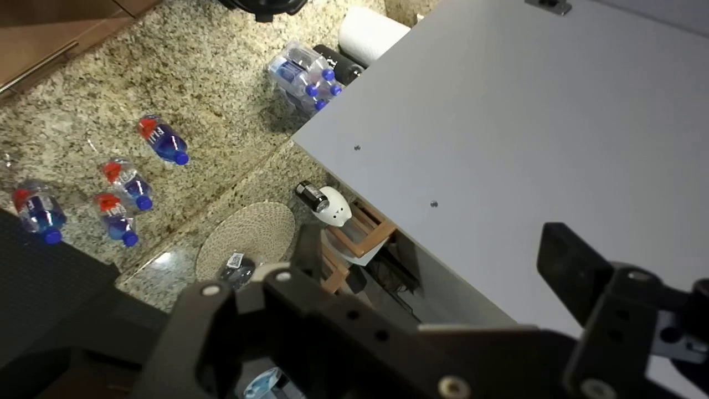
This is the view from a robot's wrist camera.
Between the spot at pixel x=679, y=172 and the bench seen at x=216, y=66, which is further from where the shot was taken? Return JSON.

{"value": "bench seen at x=216, y=66"}

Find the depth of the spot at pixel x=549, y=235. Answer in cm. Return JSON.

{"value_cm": 15.4}

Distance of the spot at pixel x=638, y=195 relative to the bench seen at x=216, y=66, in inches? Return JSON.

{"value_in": 38.2}

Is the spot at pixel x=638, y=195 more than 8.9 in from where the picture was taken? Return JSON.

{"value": true}

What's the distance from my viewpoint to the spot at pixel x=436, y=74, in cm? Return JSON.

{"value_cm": 53.5}

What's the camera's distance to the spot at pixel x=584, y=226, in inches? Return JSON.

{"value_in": 15.6}

